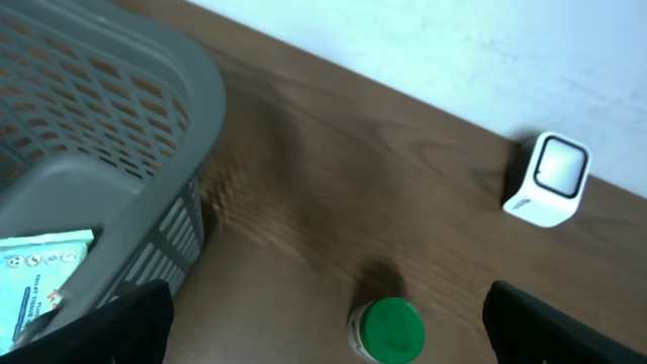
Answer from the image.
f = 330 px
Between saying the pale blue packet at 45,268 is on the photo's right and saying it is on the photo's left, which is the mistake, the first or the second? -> the first
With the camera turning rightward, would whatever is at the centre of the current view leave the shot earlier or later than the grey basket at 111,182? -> later
